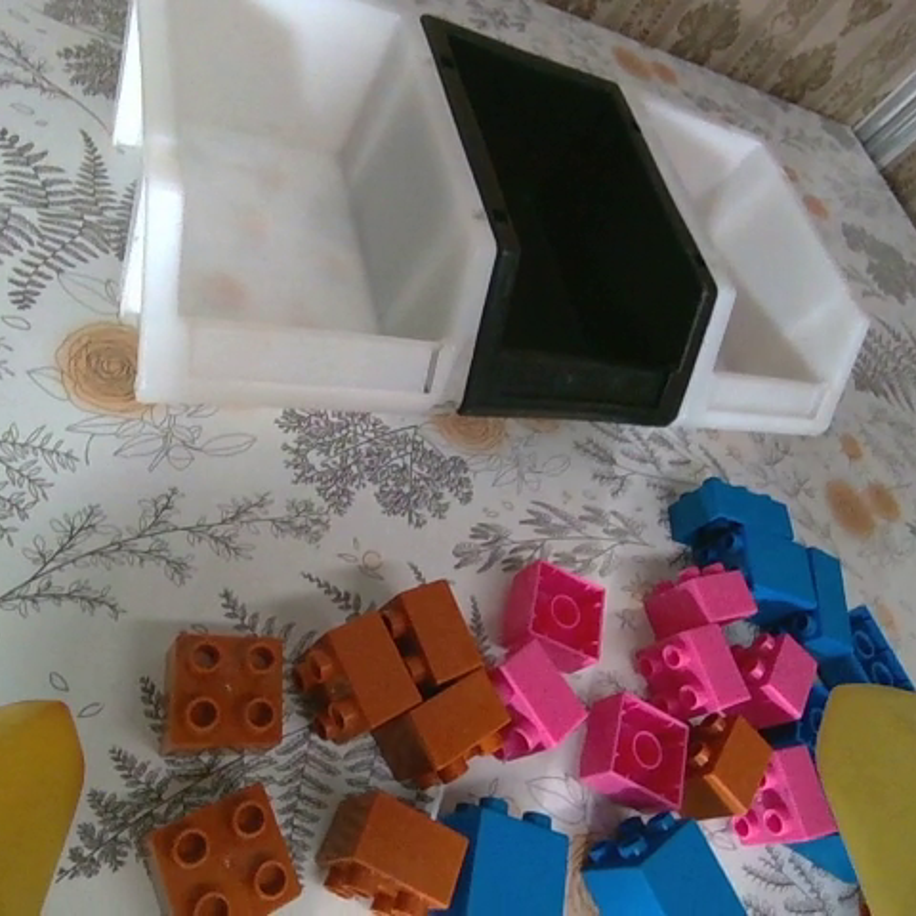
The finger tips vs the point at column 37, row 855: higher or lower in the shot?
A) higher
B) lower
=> A
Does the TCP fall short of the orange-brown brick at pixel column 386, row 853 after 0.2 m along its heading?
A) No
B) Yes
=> A
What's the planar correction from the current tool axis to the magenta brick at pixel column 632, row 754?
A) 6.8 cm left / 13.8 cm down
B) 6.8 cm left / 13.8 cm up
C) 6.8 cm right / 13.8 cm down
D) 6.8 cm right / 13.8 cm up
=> C
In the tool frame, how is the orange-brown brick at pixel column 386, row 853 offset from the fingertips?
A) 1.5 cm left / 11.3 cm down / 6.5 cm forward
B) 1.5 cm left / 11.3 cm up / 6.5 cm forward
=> A
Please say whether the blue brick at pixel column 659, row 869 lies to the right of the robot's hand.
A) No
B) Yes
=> B
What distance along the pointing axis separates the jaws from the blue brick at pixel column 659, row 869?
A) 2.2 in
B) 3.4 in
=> B
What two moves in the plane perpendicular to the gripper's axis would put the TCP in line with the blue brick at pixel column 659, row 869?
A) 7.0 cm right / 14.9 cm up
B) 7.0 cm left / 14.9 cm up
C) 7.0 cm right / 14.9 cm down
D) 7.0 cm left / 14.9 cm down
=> C
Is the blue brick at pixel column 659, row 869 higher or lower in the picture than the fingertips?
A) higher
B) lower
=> B
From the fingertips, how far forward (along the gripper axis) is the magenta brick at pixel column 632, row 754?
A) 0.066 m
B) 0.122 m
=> B
